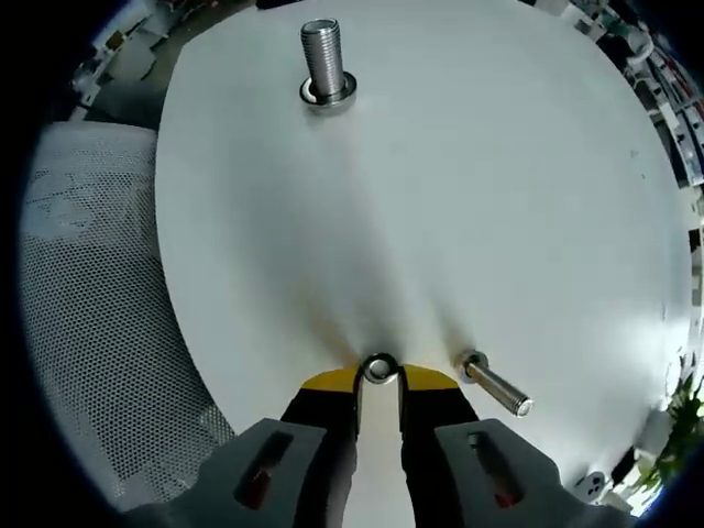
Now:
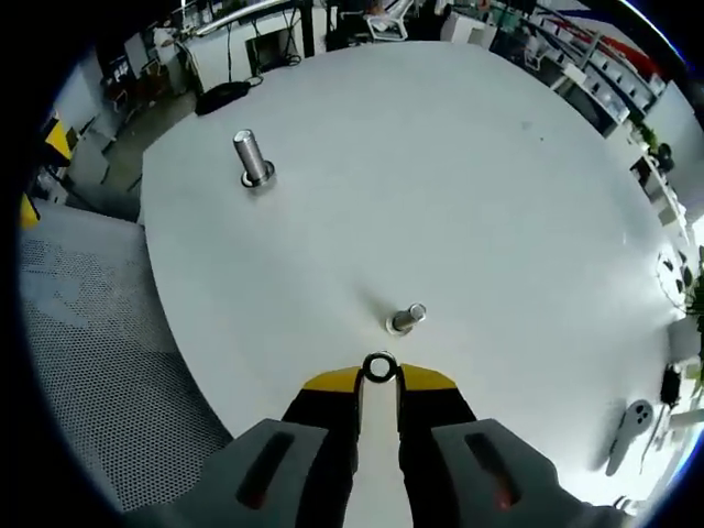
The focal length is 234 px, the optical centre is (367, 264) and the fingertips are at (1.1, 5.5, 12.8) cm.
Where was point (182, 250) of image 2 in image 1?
[197, 176]
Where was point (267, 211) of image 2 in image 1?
[330, 146]
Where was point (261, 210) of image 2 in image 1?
[321, 143]
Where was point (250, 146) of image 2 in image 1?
[327, 44]
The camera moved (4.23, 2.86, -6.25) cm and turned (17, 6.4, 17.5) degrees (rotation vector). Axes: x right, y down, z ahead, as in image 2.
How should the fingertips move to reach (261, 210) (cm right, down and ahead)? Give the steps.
Match in image 1: (321, 143)
Lens distortion: too large to triangulate
Estimated depth ≈ 20.4 cm
Right of the camera ≈ -10.3 cm
Down from the camera ≈ -5.2 cm
Offset = (right, down, depth) − fingertips = (-10.3, -5.2, 20.4) − (1.1, 5.5, 12.8) = (-11.4, -10.7, 7.6) cm
Between the fingers? no
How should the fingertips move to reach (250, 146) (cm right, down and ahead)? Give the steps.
Match in image 1: (327, 44)
Lens distortion: too large to triangulate
Estimated depth ≈ 16.1 cm
Right of the camera ≈ -10.0 cm
Down from the camera ≈ -9.9 cm
Offset = (right, down, depth) − fingertips = (-10.0, -9.9, 16.1) − (1.1, 5.5, 12.8) = (-11.1, -15.4, 3.3) cm
Between the fingers? no
